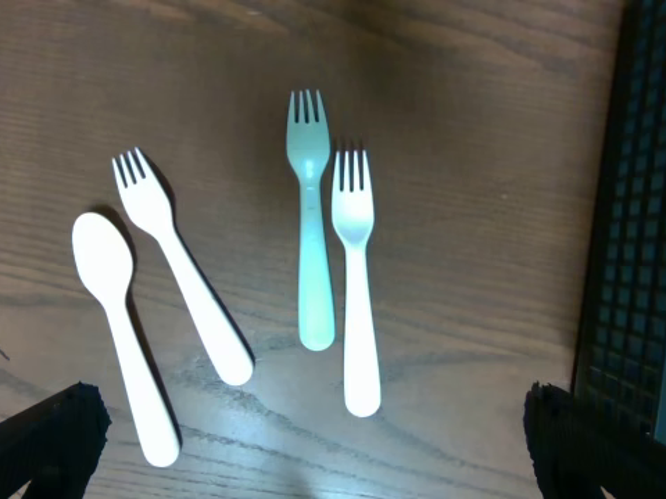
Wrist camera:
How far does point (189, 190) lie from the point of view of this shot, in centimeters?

27.5 centimeters, roughly.

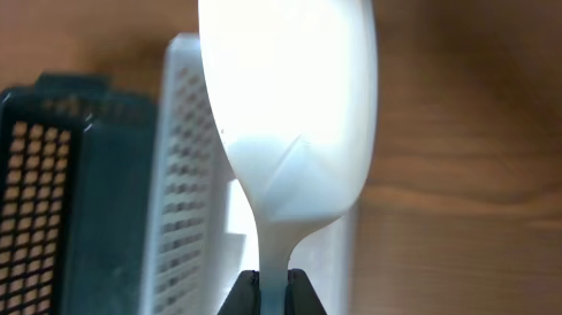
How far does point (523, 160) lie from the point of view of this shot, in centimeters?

29.3 centimeters, roughly.

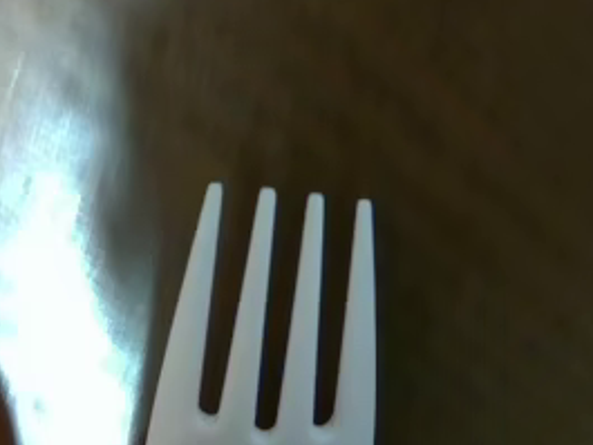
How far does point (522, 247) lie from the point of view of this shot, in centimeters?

8.0 centimeters, roughly.

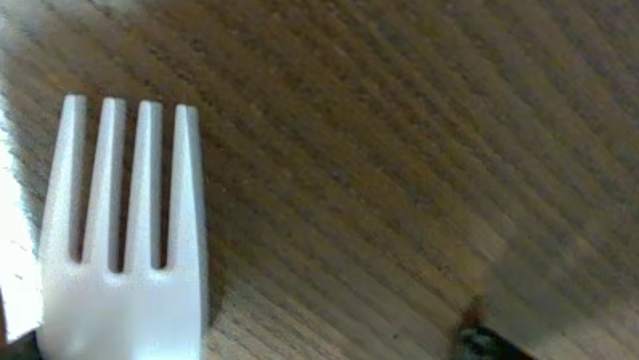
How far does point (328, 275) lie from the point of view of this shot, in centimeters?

8.9 centimeters, roughly.

